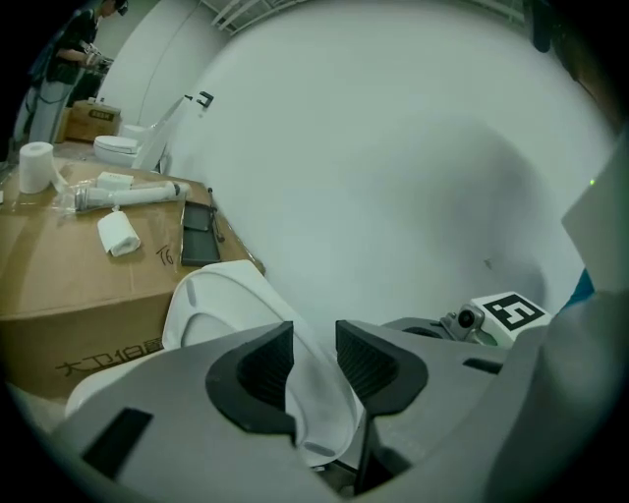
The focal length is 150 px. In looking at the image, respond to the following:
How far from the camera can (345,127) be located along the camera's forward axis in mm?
322

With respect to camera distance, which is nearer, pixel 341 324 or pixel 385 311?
pixel 341 324

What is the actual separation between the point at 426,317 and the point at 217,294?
15.04 inches

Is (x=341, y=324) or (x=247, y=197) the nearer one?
(x=341, y=324)

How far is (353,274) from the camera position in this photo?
1.079 feet

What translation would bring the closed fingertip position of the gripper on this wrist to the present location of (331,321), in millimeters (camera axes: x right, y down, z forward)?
(33, 129, 243)

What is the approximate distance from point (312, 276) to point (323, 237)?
0.344 ft

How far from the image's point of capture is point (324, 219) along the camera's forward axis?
357 mm

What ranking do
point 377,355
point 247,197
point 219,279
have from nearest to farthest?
point 377,355 → point 219,279 → point 247,197

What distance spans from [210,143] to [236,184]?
46.0 cm

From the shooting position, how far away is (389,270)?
0.294 m

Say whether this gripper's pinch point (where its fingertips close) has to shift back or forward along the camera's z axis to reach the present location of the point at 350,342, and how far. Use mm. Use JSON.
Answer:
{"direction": "back", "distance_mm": 28}

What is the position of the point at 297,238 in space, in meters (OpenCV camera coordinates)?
(-0.049, -0.031, 0.392)

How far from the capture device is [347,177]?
1.078 feet

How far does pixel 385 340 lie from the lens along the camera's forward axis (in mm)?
62

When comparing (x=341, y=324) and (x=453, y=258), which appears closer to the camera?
(x=341, y=324)

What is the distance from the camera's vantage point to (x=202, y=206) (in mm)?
447

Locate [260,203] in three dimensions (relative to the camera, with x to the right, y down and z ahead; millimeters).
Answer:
(-174, -147, 447)

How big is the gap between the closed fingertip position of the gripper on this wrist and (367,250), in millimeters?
236

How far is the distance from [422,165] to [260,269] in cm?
49.5

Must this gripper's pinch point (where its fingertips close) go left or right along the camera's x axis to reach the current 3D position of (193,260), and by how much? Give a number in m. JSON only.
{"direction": "left", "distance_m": 0.283}

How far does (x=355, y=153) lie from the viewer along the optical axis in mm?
317

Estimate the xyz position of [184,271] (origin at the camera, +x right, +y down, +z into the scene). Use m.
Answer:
(-0.283, 0.047, 0.257)

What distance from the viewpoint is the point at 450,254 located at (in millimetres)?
238

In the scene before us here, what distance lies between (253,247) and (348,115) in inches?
19.03

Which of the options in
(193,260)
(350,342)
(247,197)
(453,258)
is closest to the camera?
(350,342)

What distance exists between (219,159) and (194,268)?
1.906 feet
